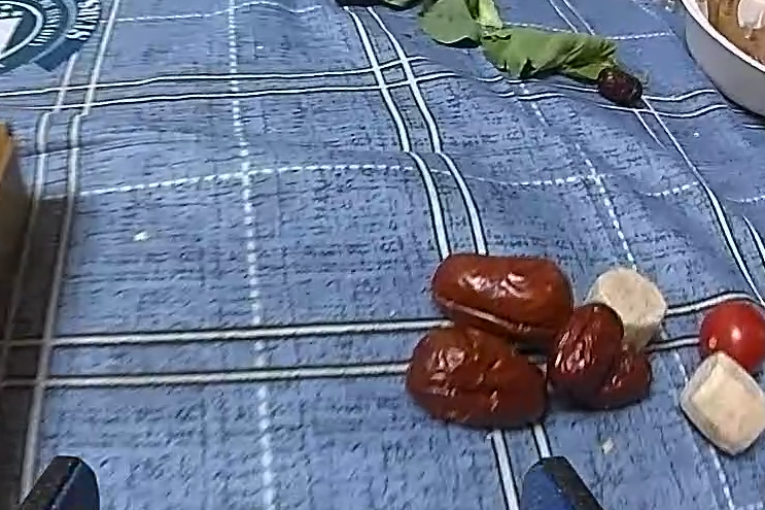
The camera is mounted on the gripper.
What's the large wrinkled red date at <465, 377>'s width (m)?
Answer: 0.028 m.
